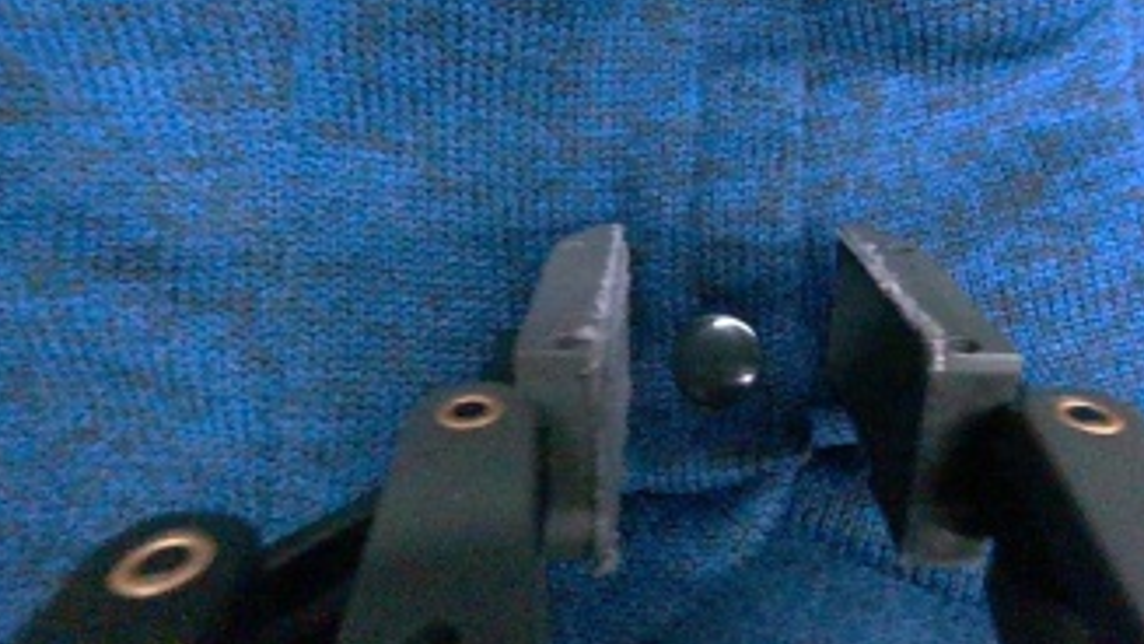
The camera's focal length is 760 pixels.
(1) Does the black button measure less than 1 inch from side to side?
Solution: yep
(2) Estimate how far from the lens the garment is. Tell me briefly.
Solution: Close to 4.0 inches.
